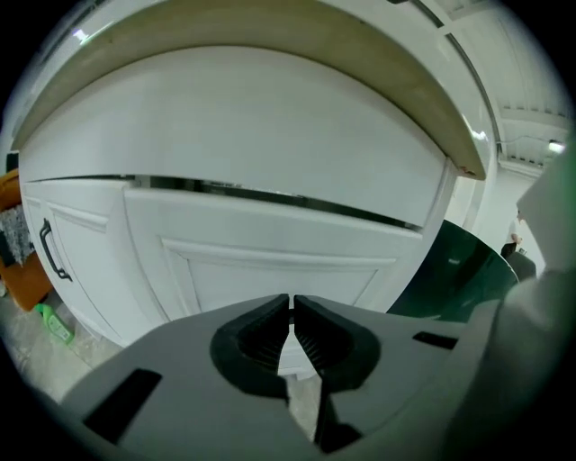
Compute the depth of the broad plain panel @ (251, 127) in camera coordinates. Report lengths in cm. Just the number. 6.5
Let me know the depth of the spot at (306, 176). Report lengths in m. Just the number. 0.083
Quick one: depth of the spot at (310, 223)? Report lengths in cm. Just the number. 11.3
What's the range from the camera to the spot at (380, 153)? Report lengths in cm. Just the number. 8.2
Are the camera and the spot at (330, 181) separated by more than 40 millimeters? Yep
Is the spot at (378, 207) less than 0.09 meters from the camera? Nope
